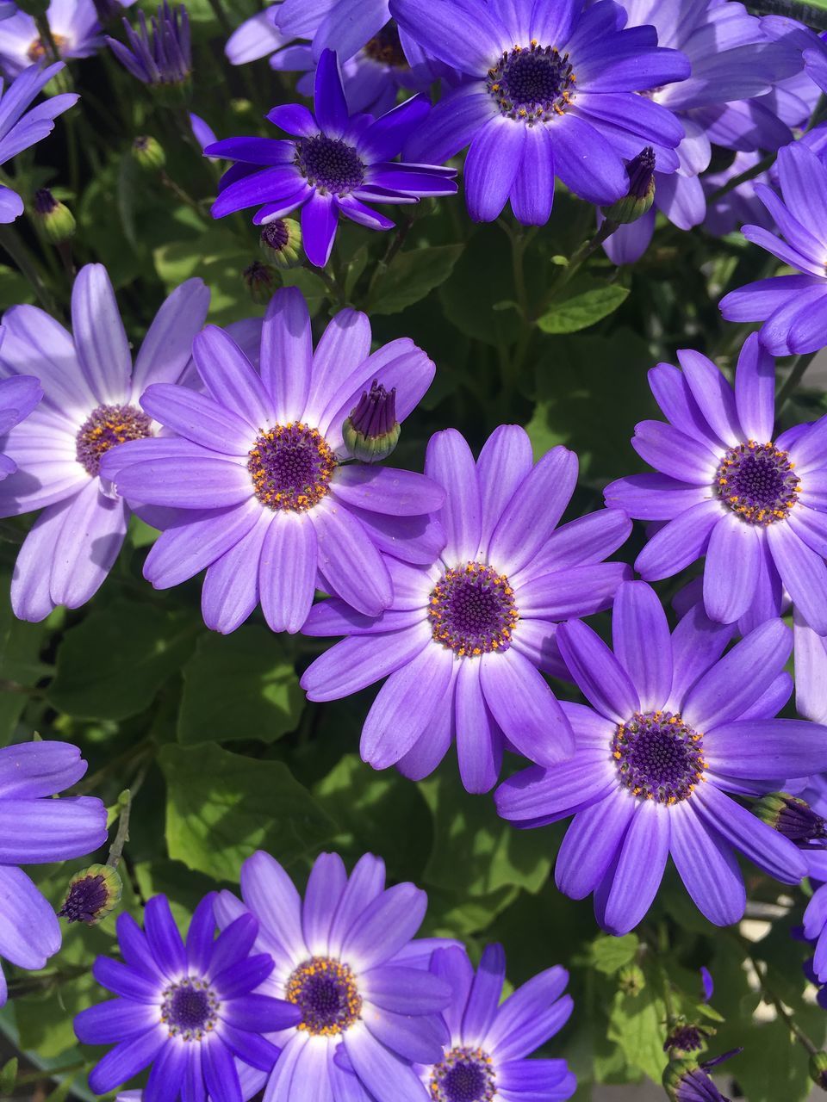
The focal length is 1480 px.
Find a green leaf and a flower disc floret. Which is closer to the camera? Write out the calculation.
Green leaf: pixel (237, 811), depth ~ 26.8 cm
Flower disc floret: pixel (658, 756), depth ~ 21.9 cm
Compare the depths: 21.9 < 26.8
Answer: flower disc floret
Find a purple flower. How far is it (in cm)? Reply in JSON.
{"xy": [476, 617], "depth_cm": 22.3}
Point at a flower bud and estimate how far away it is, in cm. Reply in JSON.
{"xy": [373, 425], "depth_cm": 20.1}
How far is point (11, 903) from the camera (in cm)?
20.8
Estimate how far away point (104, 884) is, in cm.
21.9
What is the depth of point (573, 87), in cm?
22.6
